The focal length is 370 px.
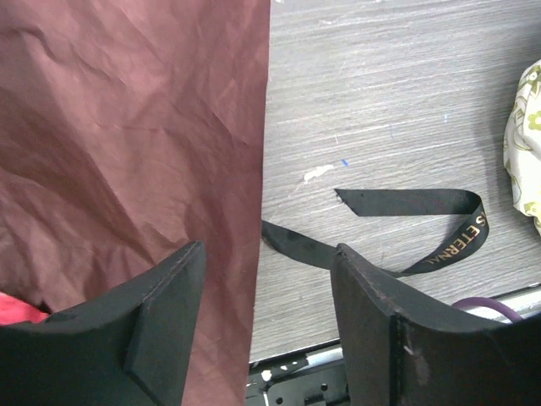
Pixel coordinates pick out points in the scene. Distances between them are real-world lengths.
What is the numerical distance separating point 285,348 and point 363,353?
236 mm

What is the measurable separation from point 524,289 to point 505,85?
20.4 centimetres

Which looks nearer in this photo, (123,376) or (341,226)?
(123,376)

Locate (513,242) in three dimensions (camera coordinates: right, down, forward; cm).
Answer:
(23.7, 3.8, 35.1)

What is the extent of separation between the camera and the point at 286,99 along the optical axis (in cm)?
33.7

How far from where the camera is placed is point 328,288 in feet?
1.070

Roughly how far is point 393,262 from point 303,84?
0.185 metres

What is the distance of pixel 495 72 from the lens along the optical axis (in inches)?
14.46

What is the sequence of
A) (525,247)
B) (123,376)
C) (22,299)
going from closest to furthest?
(123,376) → (22,299) → (525,247)

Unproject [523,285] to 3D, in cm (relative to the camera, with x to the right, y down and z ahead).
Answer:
(24.6, 8.0, 34.9)

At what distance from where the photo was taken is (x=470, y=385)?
0.051 meters

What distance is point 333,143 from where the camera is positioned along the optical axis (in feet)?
1.113

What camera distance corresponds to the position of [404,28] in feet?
1.177

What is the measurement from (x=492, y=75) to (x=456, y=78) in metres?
0.041

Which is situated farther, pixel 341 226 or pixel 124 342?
pixel 341 226

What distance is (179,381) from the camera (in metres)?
0.110

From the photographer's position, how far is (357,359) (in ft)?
0.343

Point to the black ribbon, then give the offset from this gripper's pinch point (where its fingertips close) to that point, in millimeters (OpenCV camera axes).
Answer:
(424, 202), offset (148, -20, 196)
